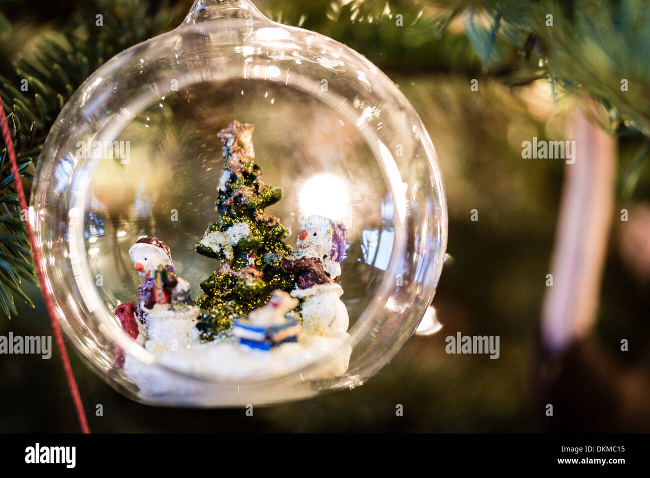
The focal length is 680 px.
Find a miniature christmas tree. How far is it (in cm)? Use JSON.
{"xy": [241, 240], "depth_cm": 13.1}
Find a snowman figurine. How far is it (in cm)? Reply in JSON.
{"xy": [321, 276], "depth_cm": 12.9}
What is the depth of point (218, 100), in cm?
12.4
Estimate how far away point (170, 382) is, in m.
0.12
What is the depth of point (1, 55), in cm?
15.1
